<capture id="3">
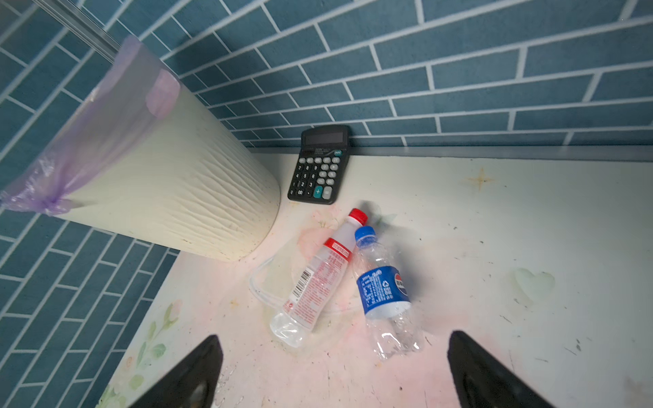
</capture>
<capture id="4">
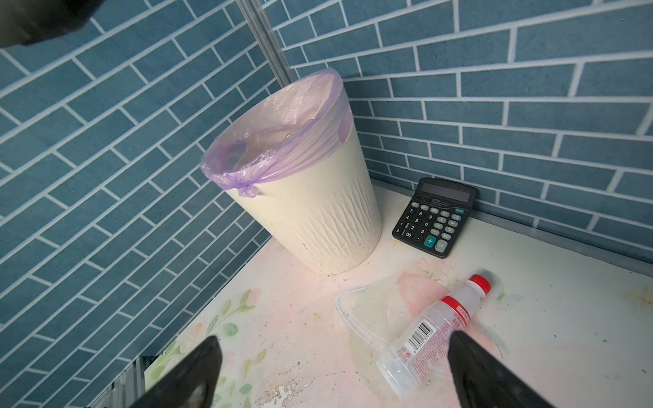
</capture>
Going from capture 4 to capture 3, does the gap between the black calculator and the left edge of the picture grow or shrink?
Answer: shrink
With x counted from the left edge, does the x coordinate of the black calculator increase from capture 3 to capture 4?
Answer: yes
